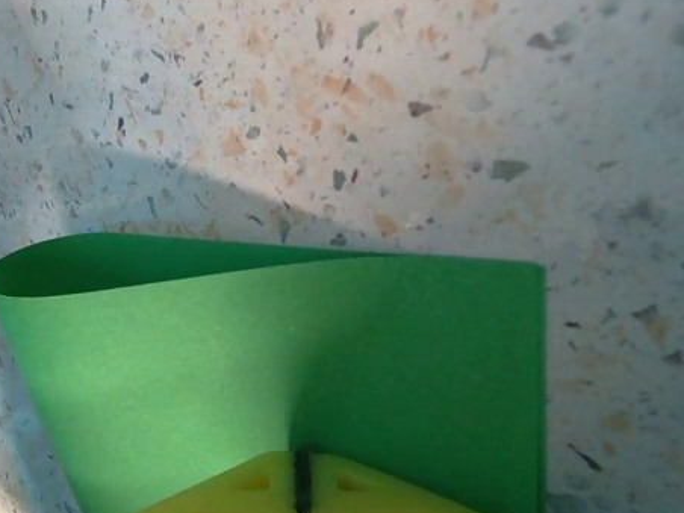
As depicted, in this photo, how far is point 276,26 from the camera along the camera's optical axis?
0.241ft

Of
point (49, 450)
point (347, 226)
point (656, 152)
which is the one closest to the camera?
point (656, 152)

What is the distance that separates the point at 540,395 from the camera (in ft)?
0.222

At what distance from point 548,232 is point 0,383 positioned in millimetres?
156

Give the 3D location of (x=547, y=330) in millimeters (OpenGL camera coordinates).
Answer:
(22, -8, -65)

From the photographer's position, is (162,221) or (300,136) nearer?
(300,136)

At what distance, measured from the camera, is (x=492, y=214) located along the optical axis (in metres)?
0.065

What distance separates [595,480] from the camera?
67 mm

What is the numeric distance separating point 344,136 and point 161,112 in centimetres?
3.4

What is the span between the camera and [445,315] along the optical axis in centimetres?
7.1

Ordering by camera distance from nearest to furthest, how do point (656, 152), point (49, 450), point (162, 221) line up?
point (656, 152)
point (162, 221)
point (49, 450)

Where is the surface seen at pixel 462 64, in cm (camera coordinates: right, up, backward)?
(1.2, 2.0, -6.2)

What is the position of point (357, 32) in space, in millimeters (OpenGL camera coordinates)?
(2, 25, -68)

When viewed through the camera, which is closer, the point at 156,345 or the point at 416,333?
the point at 416,333

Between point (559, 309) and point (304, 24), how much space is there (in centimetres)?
4.4

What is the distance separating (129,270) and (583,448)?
0.248 ft

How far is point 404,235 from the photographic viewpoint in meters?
0.072

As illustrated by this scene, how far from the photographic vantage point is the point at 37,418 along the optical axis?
0.150m

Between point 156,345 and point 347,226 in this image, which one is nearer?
point 347,226

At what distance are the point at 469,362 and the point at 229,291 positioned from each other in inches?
1.40

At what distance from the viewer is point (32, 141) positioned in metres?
0.114

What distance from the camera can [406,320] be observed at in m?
0.074
